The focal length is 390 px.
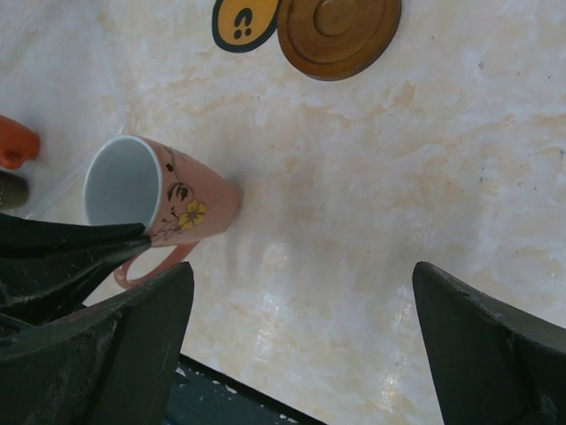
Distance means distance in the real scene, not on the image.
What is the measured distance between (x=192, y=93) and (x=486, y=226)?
309 millimetres

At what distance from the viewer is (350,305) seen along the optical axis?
0.313 m

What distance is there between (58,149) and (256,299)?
0.351 metres

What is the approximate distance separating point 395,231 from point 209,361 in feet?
0.736

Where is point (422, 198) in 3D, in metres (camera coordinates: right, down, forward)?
(0.107, -0.011, 0.287)

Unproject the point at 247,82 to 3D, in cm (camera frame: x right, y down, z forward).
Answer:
(-3.3, -12.5, 37.5)

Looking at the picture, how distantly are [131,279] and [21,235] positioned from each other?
0.261 m

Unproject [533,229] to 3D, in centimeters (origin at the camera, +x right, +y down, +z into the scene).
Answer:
(17.1, 1.2, 24.9)

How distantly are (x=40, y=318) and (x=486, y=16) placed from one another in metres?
0.346

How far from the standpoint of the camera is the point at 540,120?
25.0 cm

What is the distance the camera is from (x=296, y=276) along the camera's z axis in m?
0.339

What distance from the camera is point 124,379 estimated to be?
0.310 feet

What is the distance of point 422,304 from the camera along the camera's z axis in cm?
13.4

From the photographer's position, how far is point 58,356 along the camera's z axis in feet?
0.233

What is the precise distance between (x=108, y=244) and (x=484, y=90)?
27.2 centimetres

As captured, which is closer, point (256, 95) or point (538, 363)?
point (538, 363)

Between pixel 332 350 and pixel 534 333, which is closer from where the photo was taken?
pixel 534 333

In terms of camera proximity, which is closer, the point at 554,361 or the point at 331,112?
the point at 554,361

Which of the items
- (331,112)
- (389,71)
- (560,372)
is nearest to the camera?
(560,372)

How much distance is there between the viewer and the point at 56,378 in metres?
0.070

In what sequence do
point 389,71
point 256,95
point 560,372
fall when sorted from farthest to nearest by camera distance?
point 256,95 > point 389,71 > point 560,372

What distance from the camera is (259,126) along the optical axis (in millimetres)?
365

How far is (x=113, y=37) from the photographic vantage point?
47.6 cm
